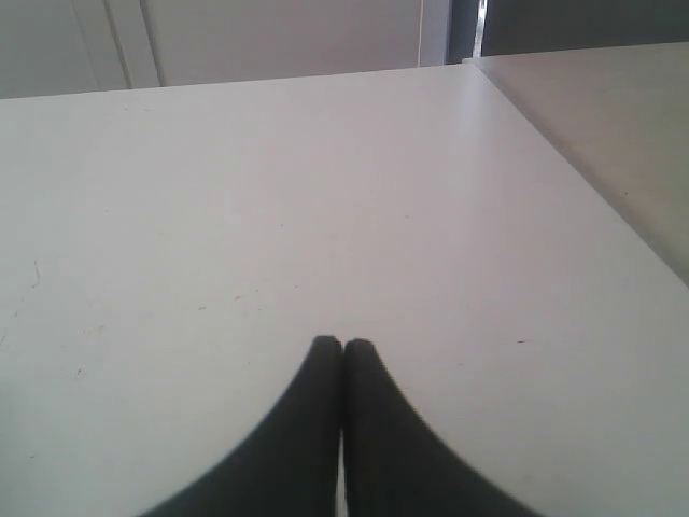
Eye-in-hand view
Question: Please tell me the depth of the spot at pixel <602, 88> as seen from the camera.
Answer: 63.8 cm

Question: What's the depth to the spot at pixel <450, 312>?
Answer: 35.4 cm

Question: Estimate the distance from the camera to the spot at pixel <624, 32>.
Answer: 89.2 cm

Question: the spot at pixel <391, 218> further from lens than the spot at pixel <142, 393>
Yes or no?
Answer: yes

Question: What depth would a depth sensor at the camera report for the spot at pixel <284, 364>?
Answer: 32.7 cm

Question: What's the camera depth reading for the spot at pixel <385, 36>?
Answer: 111.2 cm

